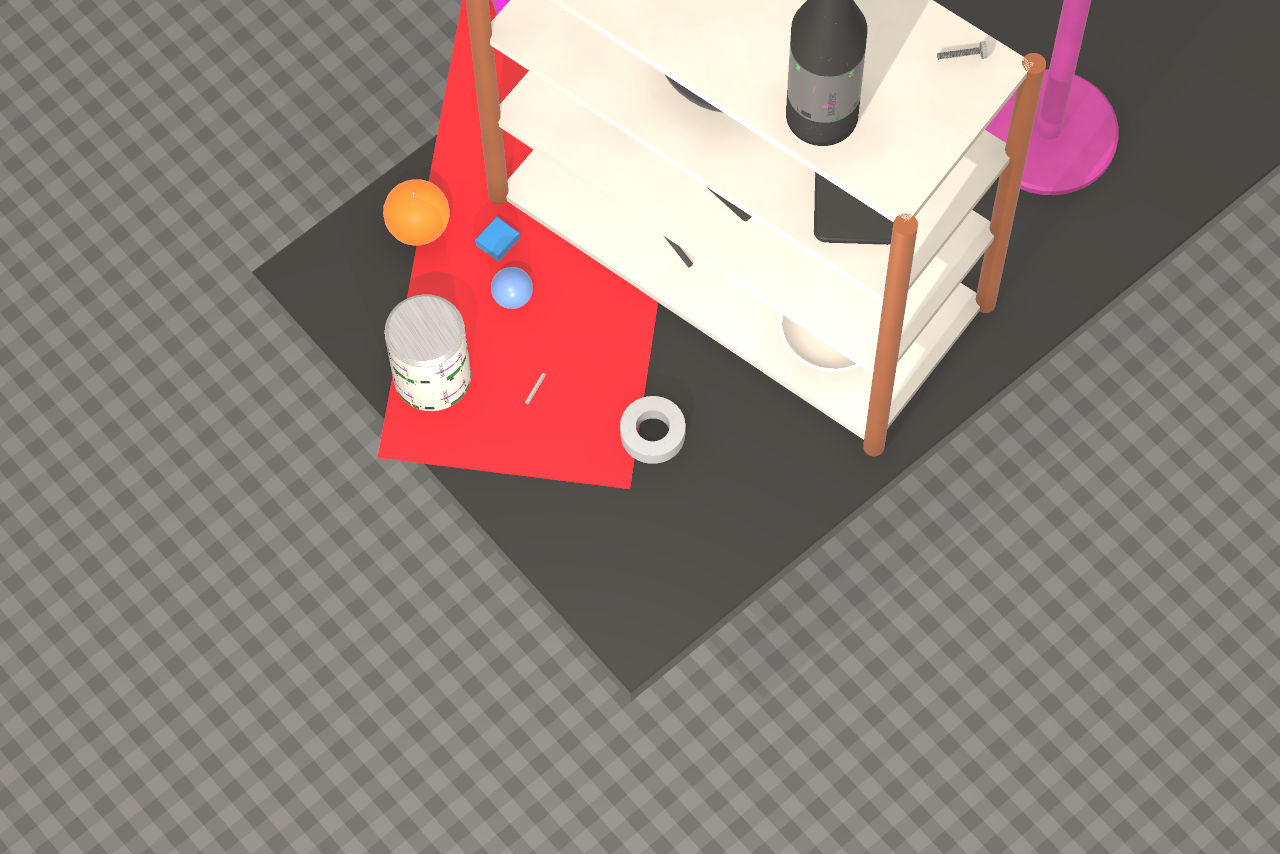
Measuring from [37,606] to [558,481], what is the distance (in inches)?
44.03

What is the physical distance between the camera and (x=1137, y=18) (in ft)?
10.556

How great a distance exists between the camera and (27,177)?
4.148 metres

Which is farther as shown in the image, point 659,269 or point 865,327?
point 659,269

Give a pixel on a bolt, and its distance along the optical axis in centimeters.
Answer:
(965, 52), 266.1 centimeters

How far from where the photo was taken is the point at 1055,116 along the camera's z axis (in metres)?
3.106

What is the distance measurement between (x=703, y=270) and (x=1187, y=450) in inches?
42.96

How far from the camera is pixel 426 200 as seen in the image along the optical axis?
3.078m

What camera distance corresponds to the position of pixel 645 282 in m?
3.093

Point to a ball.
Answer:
(511, 287)

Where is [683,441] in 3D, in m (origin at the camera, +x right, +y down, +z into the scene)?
(0.041, 0.014, 3.032)

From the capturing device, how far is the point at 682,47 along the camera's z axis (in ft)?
8.781

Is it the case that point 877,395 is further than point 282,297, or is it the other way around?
point 282,297

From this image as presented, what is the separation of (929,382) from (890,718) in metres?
0.877

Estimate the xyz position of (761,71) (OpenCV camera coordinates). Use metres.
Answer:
(0.101, -0.295, 2.667)

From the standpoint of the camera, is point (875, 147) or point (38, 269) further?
point (38, 269)

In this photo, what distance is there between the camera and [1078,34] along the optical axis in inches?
116.75

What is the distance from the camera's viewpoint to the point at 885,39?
8.785 ft

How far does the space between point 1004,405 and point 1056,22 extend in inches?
34.50
